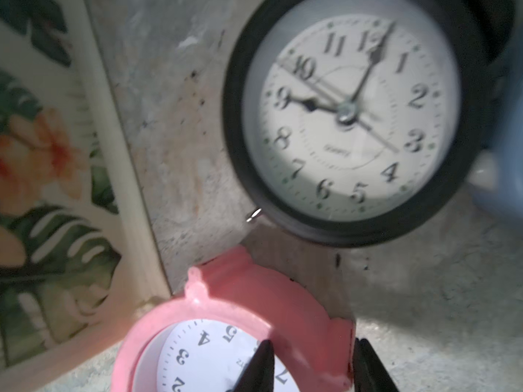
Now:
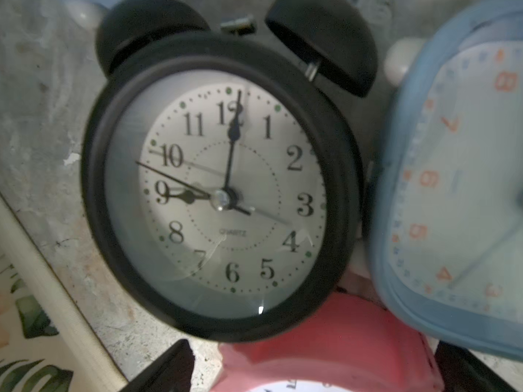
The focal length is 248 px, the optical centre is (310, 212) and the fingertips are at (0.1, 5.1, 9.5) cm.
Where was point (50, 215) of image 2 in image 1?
[147, 94]
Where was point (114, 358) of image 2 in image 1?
[162, 256]
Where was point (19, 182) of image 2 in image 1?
[128, 57]
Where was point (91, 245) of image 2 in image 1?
[180, 129]
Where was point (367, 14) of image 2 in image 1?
out of view
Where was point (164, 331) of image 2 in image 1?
[225, 233]
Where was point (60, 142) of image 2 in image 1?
[182, 24]
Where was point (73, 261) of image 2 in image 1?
[153, 144]
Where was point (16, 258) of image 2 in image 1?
[101, 128]
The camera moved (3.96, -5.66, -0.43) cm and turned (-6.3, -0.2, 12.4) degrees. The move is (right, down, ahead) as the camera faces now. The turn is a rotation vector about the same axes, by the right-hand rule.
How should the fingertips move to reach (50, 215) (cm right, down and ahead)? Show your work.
Same point in image 1: (147, 94)
Lens distortion: small
Without the rotation = (147, 94) rotated by (6.3, 0.2, -12.4) degrees = (114, 100)
Parallax in y = 100 − 215 = -115 px
Pixels from centre = 100 − 212 = -112 px
Depth = (focal length × move down − pixels from centre × move ahead) / parallax = (248 × (-5.66) − (-112) × (-0.43)) / (-115) = (-1403.68 − 48.16) / (-115) = -1451.84 / (-115) = 12.6 cm
Right of the camera = (x − centre x) × depth / focal length = (50 − 310) × 12.6 / 248 = -13.2 cm
Down from the camera = (y − centre y) × depth / focal length = (215 − 212) × 12.6 / 248 = 0.2 cm
Offset = (right, down, depth) − fingertips = (-13.2, 0.2, 12.6) − (0.1, 5.1, 9.5) = (-13.3, -4.9, 3.1) cm
Between the fingers? no
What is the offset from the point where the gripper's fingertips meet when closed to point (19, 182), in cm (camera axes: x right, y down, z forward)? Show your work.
Same point in image 1: (128, 57)
Lens distortion: small
Without the rotation = (128, 57) rotated by (6.3, 0.2, -12.4) degrees = (83, 64)
Parallax in y = 64 − 182 = -118 px
Pixels from centre = 64 − 212 = -148 px
Depth = (focal length × move down − pixels from centre × move ahead) / parallax = (248 × (-5.66) − (-148) × (-0.43)) / (-118) = (-1403.68 − 63.64) / (-118) = -1467.32 / (-118) = 12.4 cm
Right of the camera = (x − centre x) × depth / focal length = (19 − 310) × 12.4 / 248 = -14.6 cm
Down from the camera = (y − centre y) × depth / focal length = (182 − 212) × 12.4 / 248 = -1.5 cm
Offset = (right, down, depth) − fingertips = (-14.6, -1.5, 12.4) − (0.1, 5.1, 9.5) = (-14.7, -6.6, 2.9) cm
Between the fingers? no
